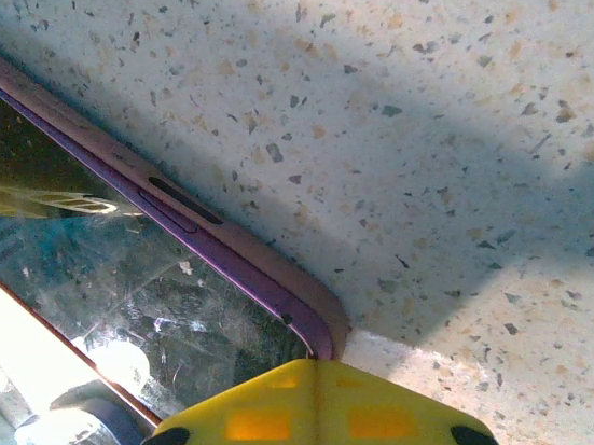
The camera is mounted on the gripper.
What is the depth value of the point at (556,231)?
~7.8 cm
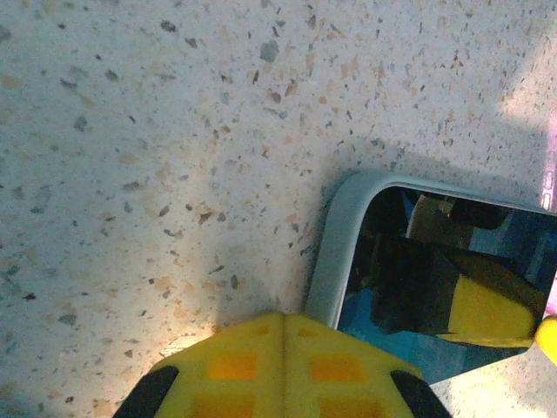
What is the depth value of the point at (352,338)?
~7.5 cm
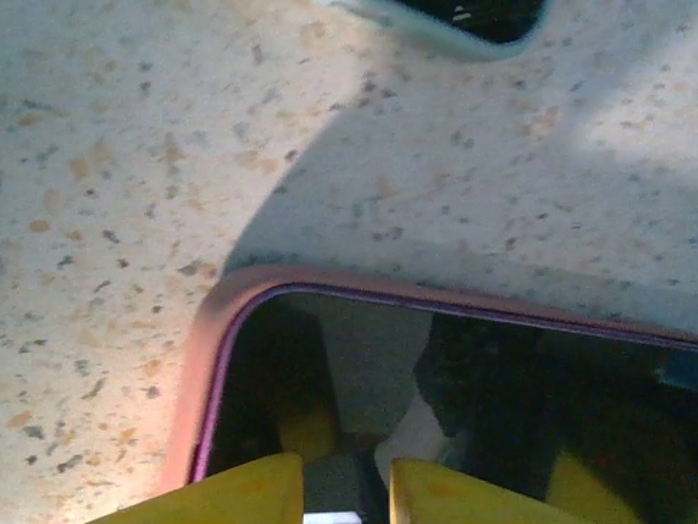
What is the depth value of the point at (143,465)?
~9.8 cm
